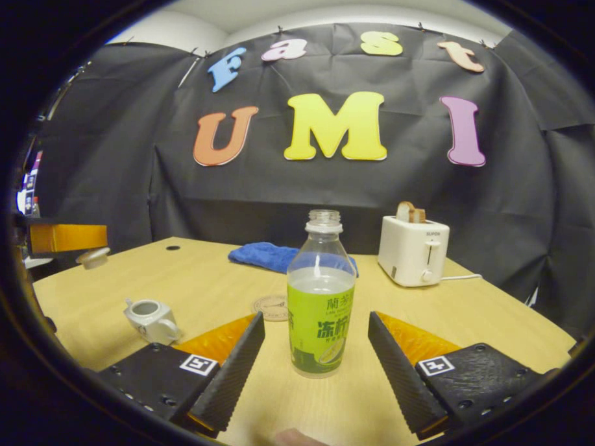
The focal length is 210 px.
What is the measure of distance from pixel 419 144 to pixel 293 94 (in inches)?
19.90

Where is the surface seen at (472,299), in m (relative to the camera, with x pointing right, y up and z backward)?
(0.361, -0.186, -0.290)

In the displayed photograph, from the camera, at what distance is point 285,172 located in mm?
679

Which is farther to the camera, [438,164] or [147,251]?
[147,251]

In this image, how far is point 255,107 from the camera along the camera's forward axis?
704 millimetres

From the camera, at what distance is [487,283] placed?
1.115 ft

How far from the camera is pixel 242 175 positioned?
72.8 cm

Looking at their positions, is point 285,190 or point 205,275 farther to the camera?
point 285,190

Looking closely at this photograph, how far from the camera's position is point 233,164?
739 millimetres

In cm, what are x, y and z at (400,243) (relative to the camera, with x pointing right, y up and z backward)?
(22.4, -5.1, -41.4)

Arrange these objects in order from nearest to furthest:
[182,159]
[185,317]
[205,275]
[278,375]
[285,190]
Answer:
[278,375]
[185,317]
[205,275]
[285,190]
[182,159]

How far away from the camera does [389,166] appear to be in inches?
22.63

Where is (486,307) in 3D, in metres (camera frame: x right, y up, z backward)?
(0.365, -0.193, -0.245)

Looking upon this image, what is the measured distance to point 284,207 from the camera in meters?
0.685

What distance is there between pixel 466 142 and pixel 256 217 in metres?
0.771

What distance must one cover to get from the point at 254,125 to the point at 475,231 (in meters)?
0.904

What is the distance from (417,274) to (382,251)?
166 mm

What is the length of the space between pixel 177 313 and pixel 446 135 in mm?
860

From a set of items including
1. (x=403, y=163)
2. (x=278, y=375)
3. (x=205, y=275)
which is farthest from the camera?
(x=403, y=163)

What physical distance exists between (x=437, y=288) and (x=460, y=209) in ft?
1.088

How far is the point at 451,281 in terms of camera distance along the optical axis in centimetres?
40.0

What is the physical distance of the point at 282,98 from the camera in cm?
66.5

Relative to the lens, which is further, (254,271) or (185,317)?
(254,271)
